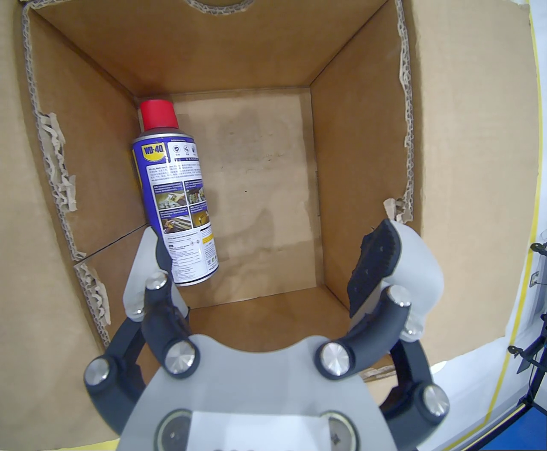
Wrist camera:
What's the depth of the surface at (442,339) in this frame? Answer in a sentence. In camera coordinates, the surface at (442,339) has a depth of 6.6 inches.
How far is it from the surface at (254,27) over to the surface at (113,200)? Answer in a sentence. The 3D distance between the surface at (254,27) and the surface at (113,200) comes to 6.8 inches.
Are the camera and the surface at (464,269) separated by more than 10 inches? no
Has the surface at (225,317) got more than 4 inches of space between it and the camera? yes
how much behind the surface at (137,380) is the surface at (254,27)
Answer in a sentence. How much farther the surface at (254,27) is than the surface at (137,380) from the camera: 2.8 inches.
For this image, is the camera closer to the surface at (444,54) or not, when compared with the surface at (113,200)? yes
